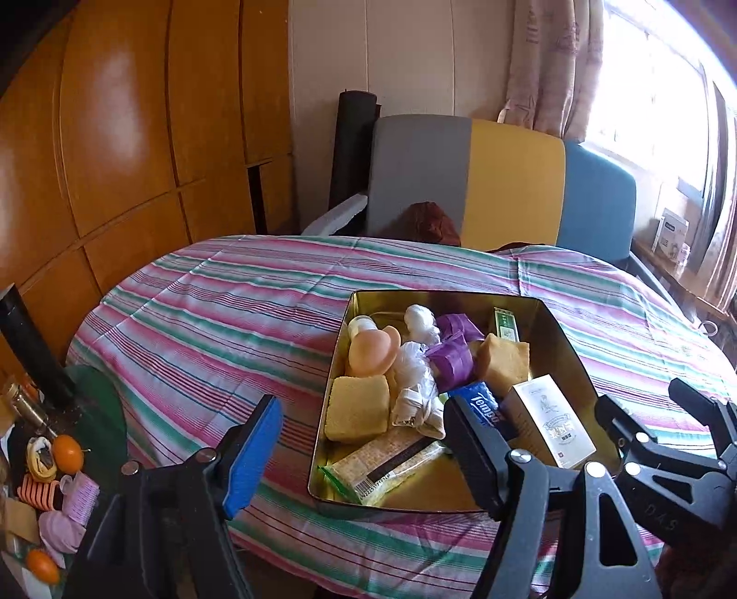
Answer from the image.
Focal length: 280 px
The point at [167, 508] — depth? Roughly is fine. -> About 6 centimeters
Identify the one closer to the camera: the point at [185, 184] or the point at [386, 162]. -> The point at [185, 184]
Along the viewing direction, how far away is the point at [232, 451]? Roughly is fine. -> About 8 centimeters
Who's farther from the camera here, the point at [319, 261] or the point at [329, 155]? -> The point at [329, 155]
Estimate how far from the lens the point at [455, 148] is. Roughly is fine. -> About 85 centimeters
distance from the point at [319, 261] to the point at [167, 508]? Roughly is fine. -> About 53 centimeters
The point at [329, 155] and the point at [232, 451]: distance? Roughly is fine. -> About 147 centimeters
